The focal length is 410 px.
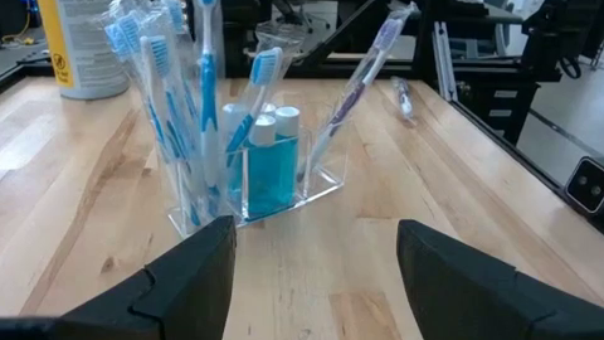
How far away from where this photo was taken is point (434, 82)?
0.815 m

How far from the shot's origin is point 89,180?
1.409ft

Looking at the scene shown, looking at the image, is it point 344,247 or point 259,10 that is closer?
point 344,247

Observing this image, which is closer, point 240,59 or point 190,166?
point 190,166

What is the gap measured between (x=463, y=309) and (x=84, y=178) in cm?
44.6

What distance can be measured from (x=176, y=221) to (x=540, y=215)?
1.205 ft

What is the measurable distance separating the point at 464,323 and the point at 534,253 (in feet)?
1.159

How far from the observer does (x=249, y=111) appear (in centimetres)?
32.0

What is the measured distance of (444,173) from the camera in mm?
492

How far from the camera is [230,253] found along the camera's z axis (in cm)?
9.9

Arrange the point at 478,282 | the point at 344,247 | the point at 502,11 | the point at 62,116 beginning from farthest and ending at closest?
the point at 502,11
the point at 62,116
the point at 344,247
the point at 478,282

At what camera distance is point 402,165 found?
500 mm

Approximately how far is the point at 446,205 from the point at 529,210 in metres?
0.086

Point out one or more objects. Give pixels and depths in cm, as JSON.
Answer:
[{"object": "tall white cylinder", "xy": [78, 19], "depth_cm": 56.4}]

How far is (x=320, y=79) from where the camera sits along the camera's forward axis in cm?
78.4

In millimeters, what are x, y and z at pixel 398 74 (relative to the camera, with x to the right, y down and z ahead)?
(190, -190, 820)

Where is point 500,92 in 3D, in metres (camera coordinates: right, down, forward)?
(0.417, -0.164, 0.877)

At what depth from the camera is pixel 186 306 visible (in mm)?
68
